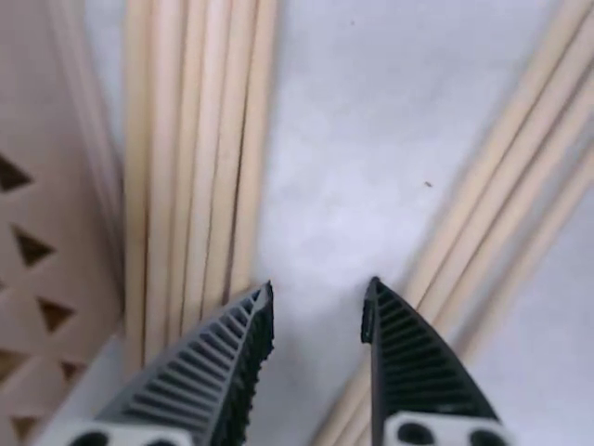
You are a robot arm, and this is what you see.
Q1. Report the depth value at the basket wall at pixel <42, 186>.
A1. approximately 9.1 cm

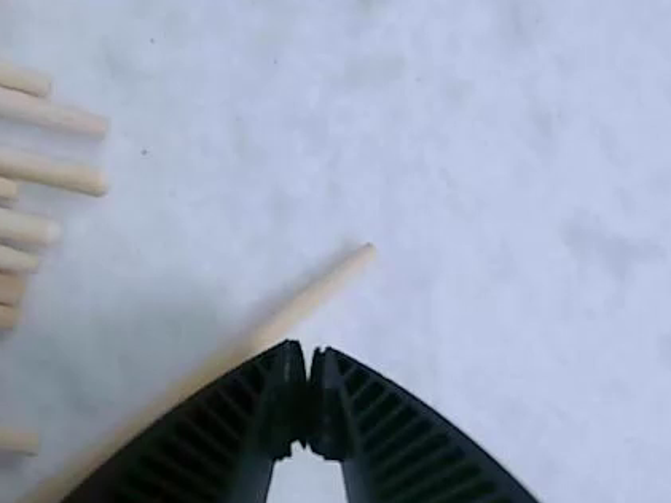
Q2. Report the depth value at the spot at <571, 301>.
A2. approximately 16.4 cm

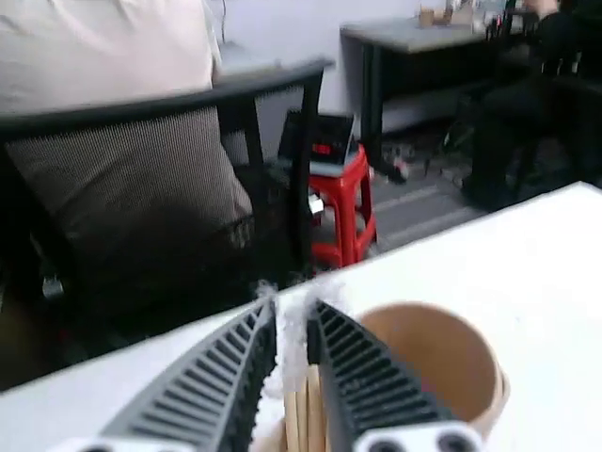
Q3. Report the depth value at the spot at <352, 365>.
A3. approximately 9.4 cm

